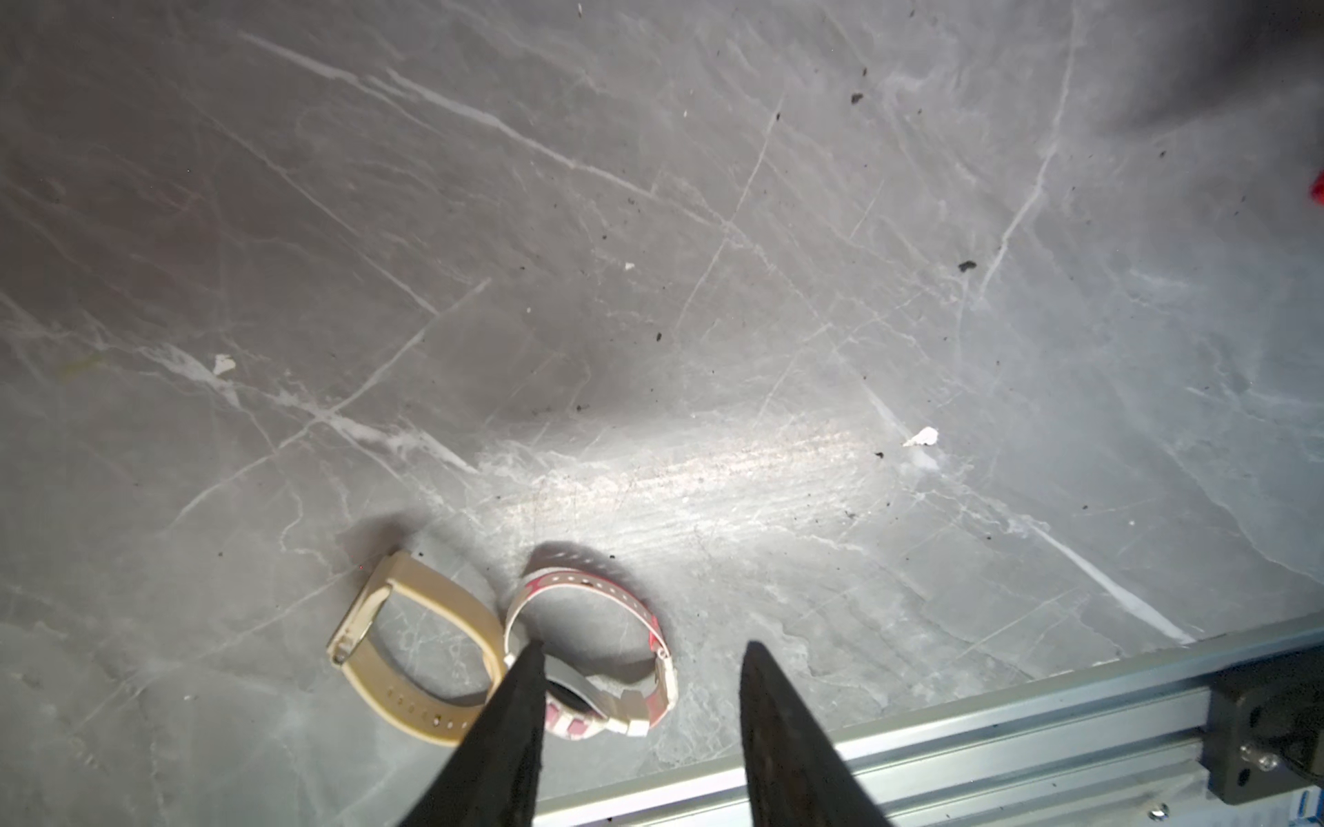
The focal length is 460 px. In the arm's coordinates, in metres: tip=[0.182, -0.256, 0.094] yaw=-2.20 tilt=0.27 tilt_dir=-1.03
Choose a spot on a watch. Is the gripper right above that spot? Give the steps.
Watch: at (438, 721)
Going straight down, the gripper lands at: (624, 500)
Error right in the picture ≈ -0.074 m
Error up in the picture ≈ -0.081 m
Picture right, in the arm's axes = (cos(yaw), sin(yaw)) = (cos(-2.20), sin(-2.20)) = (-0.589, -0.808)
Picture up, in the arm's axes = (-sin(yaw), cos(yaw)) = (0.808, -0.589)
Move = error right × picture right + error up × picture up = -0.074 × (-0.589, -0.808) + (-0.081) × (0.808, -0.589) = (-0.022, 0.108) m
Target = tip + move = (0.182, -0.256) + (-0.022, 0.108) = (0.160, -0.148) m
Distance to move = √((-0.022)² + 0.108²) = 0.110 m
Lined up (within 0.02 m)? 0.110 ≥ 0.02, so no
